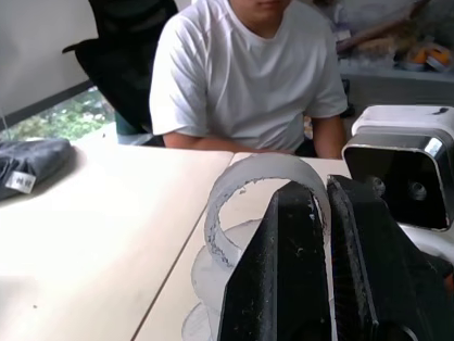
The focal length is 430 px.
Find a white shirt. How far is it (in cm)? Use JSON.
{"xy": [235, 85], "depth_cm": 97.5}
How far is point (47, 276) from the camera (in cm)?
44.0
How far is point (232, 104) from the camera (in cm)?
99.3
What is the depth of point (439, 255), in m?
0.177
